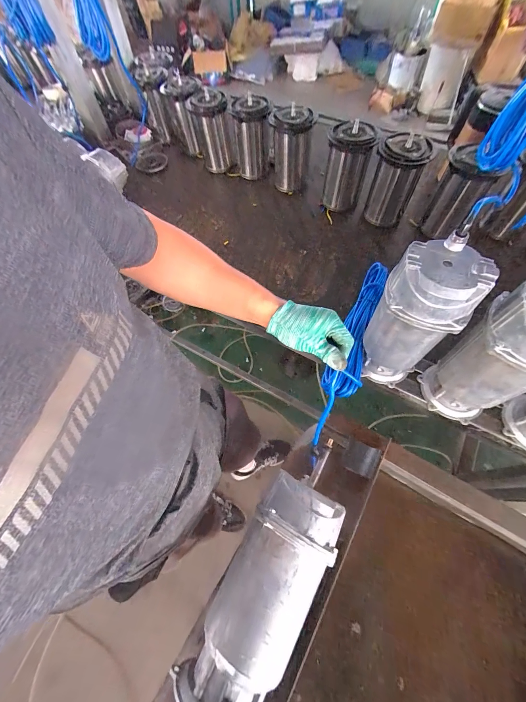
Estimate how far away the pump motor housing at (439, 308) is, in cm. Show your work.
Edges: (467, 230), (363, 377)
True span ≈ 33.3 cm
Span in pixels = √((467 - 363)² + (377 - 230)²) = 180 px
Focal length ≈ 280 px
Depth = focal length × true span / span in pixels = 280 × 33.3 / 180 = 51.8 cm
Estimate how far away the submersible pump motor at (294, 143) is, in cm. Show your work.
Edges: (294, 102), (282, 192)
True span ≈ 29.9 cm
Span in pixels = √((294 - 282)² + (192 - 102)²) = 91 px
Depth = focal length × true span / span in pixels = 280 × 29.9 / 91 = 92.0 cm
